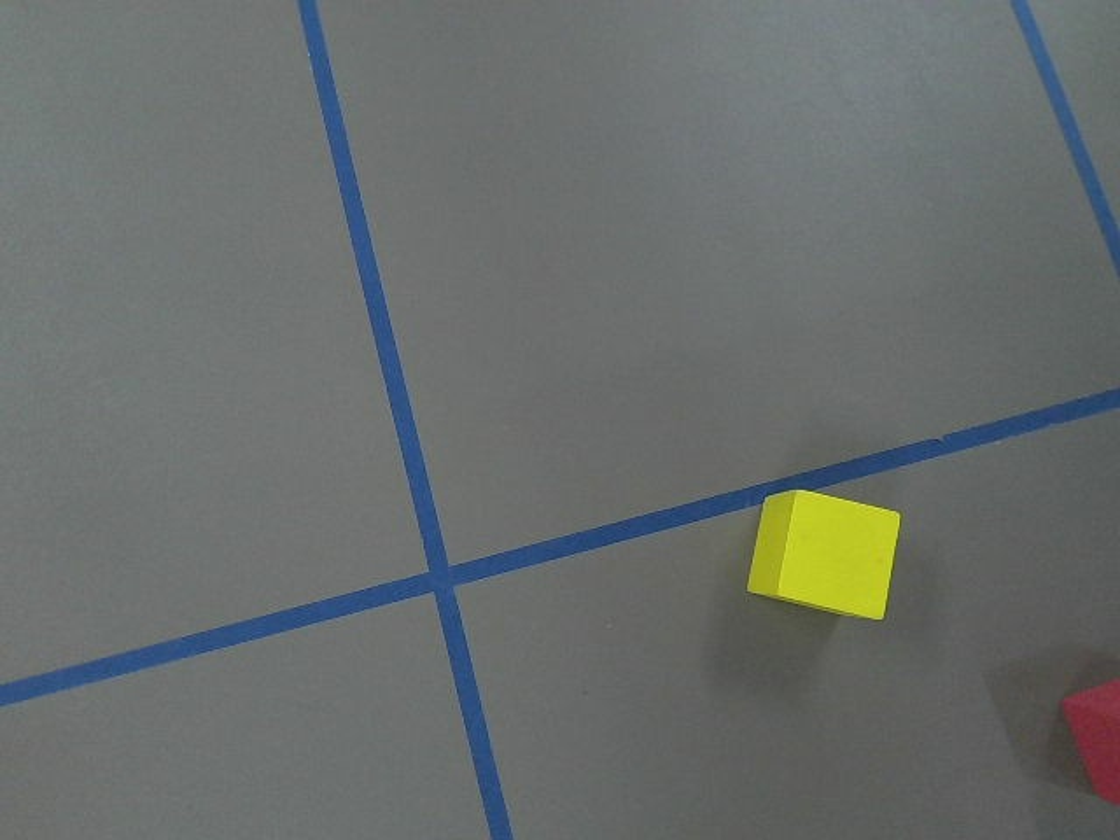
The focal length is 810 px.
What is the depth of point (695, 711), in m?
0.399
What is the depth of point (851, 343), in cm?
43.0
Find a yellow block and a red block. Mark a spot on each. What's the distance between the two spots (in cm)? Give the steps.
Yellow block: at (825, 555), depth ≈ 36.4 cm
Red block: at (1094, 734), depth ≈ 38.9 cm
Offset across the image ≈ 16.6 cm
Depth offset = 38.9 - 36.4 = 2.5 cm
Total distance = √(offset across the image² + depth offset²) = √(16.6² + 2.5²) = 16.8 cm
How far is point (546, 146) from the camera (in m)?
0.440
